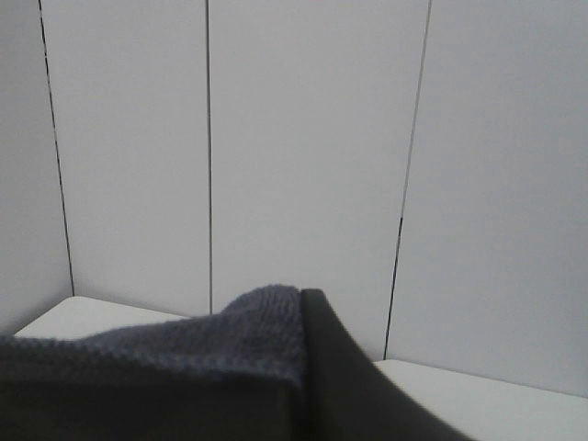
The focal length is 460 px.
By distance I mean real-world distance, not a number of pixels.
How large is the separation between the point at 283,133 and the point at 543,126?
34.4 centimetres

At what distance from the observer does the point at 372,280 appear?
0.722 meters

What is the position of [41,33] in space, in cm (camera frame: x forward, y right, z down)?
(73.5, -40.0, -27.1)

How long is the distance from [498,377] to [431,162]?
14.28 inches

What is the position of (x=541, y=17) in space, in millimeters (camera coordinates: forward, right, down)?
(551, 294, -222)

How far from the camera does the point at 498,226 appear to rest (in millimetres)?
647

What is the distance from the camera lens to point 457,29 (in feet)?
1.895

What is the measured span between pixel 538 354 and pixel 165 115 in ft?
2.208

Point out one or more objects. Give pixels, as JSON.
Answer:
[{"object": "towel", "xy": [185, 368]}]

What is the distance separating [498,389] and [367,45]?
0.539 metres

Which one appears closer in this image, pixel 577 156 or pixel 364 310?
pixel 577 156

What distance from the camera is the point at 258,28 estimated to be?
636mm

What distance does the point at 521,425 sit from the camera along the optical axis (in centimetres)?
63.6

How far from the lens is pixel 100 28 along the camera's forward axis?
698mm

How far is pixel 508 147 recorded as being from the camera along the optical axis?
60.9 cm

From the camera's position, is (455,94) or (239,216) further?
(239,216)

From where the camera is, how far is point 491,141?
0.611 meters
